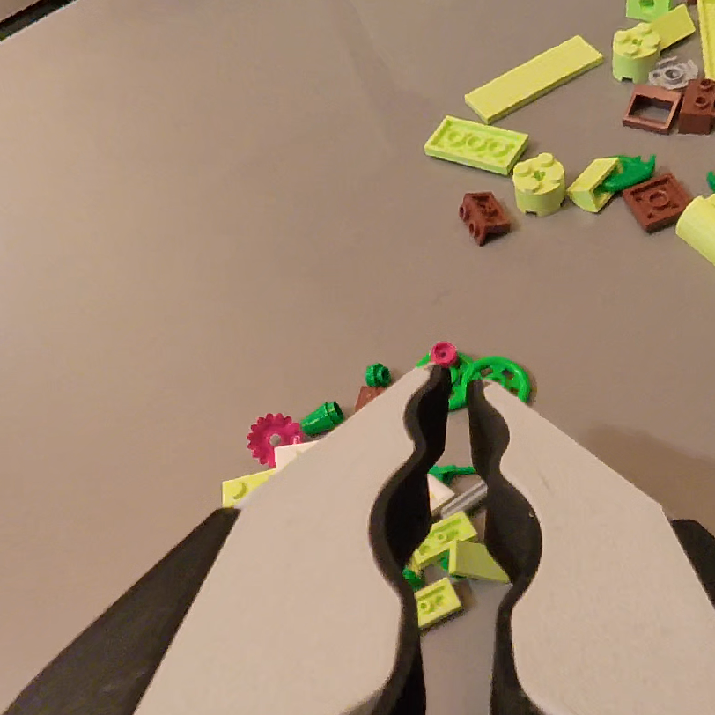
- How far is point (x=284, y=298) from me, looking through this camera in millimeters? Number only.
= 240
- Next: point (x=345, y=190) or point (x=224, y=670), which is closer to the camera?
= point (x=224, y=670)
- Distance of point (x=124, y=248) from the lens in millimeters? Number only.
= 277
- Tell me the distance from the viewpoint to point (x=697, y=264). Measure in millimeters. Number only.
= 198
